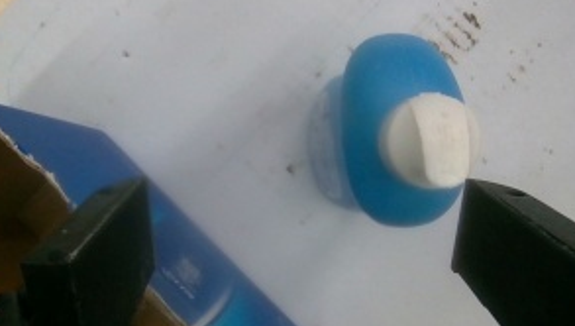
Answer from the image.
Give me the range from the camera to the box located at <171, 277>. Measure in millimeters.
around 202 mm
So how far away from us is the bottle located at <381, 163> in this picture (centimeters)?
around 16.3 cm
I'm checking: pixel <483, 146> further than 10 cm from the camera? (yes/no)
yes
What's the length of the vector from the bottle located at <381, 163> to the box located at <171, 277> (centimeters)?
around 11.4 cm
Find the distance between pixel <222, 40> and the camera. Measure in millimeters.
around 333 mm
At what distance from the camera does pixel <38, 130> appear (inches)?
around 8.1 in
